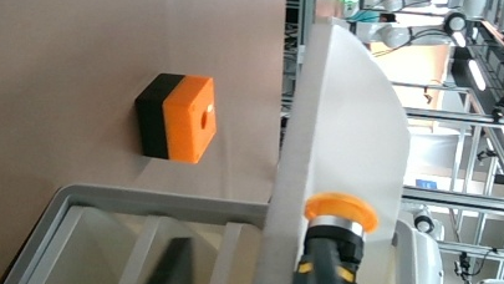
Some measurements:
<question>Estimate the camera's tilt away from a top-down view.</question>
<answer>77°</answer>
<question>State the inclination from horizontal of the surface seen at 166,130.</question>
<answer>88°</answer>
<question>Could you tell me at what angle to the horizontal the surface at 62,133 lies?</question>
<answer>0°</answer>
